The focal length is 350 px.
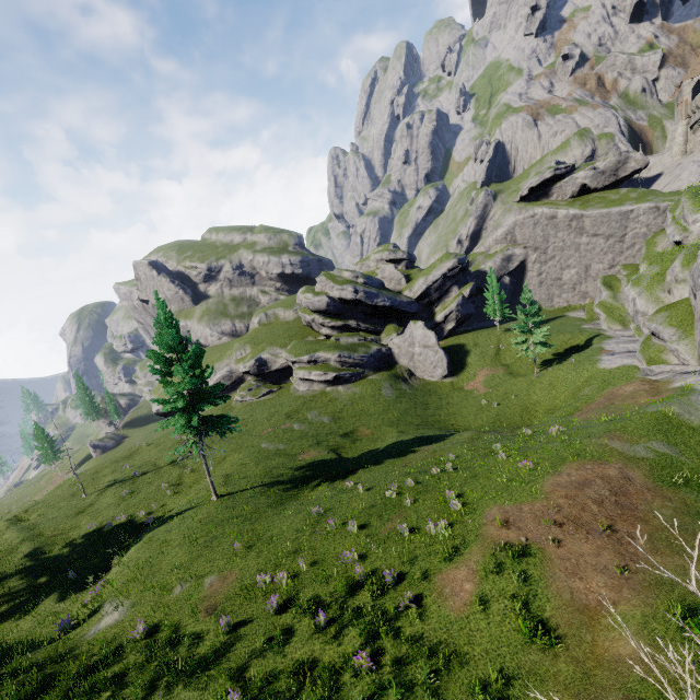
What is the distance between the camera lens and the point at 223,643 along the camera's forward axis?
1385cm

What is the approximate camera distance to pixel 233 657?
13.2 metres

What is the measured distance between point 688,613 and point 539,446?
40.2ft

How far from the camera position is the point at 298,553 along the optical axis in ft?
59.2

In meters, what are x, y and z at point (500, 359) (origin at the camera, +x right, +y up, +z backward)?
(21.26, -1.31, -49.47)

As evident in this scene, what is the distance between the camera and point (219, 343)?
2680 inches

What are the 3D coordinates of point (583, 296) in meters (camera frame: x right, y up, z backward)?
(38.66, 8.78, -57.94)

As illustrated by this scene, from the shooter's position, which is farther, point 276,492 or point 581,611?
point 276,492

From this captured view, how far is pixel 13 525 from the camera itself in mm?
30578

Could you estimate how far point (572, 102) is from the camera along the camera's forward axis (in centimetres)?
7694

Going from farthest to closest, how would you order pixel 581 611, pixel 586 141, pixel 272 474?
1. pixel 586 141
2. pixel 272 474
3. pixel 581 611

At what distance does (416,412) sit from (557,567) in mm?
28560

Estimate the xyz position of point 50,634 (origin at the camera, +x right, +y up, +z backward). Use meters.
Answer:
(-15.74, -15.00, -18.42)

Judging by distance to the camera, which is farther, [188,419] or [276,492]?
[276,492]

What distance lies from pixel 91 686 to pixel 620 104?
114601 mm

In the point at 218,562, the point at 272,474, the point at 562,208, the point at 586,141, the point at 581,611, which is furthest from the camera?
the point at 586,141

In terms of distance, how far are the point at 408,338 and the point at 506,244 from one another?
30.3 m

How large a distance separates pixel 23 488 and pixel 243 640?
8446cm

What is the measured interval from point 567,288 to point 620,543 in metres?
56.7

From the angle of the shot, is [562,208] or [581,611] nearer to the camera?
[581,611]

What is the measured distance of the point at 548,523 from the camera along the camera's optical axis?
14.5 meters

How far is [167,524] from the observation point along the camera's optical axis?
23969 millimetres

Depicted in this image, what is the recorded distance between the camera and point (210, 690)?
39.1 ft
